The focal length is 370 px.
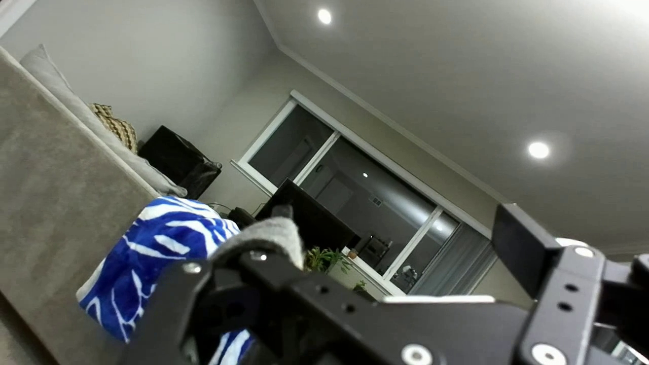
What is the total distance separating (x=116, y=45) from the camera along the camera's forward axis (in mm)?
3067

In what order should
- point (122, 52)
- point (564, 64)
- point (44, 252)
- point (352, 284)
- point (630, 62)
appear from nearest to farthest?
point (44, 252), point (630, 62), point (564, 64), point (122, 52), point (352, 284)

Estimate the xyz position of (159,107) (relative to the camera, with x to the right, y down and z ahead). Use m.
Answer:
(-1.724, -0.778, 3.834)

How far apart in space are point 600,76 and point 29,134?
2681 mm

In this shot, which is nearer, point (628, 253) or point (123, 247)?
point (123, 247)

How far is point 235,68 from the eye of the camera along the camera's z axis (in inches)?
173.54

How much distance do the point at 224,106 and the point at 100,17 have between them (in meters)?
1.909

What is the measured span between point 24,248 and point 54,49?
2.038m

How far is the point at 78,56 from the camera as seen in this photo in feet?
9.414

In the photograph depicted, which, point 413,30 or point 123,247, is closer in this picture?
point 123,247

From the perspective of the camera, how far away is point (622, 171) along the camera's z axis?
2514 millimetres

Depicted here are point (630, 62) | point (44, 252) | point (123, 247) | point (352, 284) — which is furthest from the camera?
point (352, 284)

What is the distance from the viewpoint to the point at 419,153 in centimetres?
438.2

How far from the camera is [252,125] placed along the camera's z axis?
4658 millimetres

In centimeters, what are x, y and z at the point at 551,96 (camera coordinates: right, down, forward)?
(144.1, -56.0, 239.0)

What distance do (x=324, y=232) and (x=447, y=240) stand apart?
1.395 m

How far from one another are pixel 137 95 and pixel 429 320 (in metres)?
3.979

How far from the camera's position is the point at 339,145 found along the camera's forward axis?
182.07 inches

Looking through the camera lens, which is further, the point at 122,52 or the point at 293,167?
the point at 293,167

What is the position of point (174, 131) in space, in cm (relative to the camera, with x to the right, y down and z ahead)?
(-172.2, -58.9, 419.8)

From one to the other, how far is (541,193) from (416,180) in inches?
50.33

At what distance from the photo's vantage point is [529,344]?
0.072 metres

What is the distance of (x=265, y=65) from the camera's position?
4.833m
